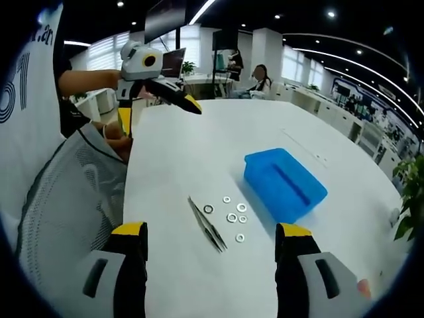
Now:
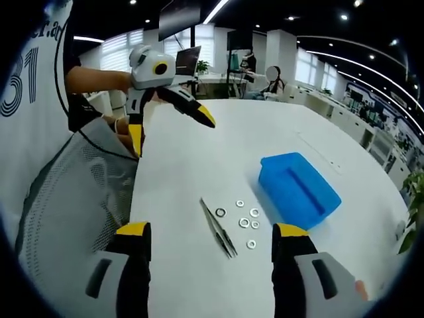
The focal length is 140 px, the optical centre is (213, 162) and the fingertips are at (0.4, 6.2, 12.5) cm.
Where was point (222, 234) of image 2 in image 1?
[211, 230]
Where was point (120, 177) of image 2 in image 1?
[111, 182]
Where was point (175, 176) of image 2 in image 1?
[163, 177]
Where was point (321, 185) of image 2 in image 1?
[307, 178]
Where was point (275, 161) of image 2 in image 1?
[259, 157]
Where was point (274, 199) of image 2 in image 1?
[260, 194]
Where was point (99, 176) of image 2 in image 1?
[91, 181]
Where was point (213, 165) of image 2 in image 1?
[199, 165]
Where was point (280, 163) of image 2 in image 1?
[265, 160]
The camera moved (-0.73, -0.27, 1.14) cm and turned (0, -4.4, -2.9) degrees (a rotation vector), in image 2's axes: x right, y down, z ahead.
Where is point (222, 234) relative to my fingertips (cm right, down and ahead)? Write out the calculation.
Match in image 1: (211, 230)
Lens distortion: small
Corrected for the turn = (211, 230) rotated by (0, 4.4, 2.9) degrees = (218, 230)
Parallax in x = 218 - 222 = -4 px, too small to triangulate
Depth ≈ 20.0 cm
Right of the camera ≈ 1.3 cm
Down from the camera ≈ 11.5 cm
From the fingertips = (right, down, depth) - fingertips = (1.3, 11.5, 20.0) - (0.4, 6.2, 12.5) = (0.9, 5.3, 7.5) cm
Is that point where the fingertips would close? no
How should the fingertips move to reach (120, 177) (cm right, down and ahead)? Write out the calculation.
Match in image 1: (111, 182)
Lens distortion: too large to triangulate
Depth ≈ 27.3 cm
Right of the camera ≈ -21.7 cm
Down from the camera ≈ 3.5 cm
From the fingertips = (right, down, depth) - fingertips = (-21.7, 3.5, 27.3) - (0.4, 6.2, 12.5) = (-22.1, -2.7, 14.8) cm
Is that point where the fingertips would close? no
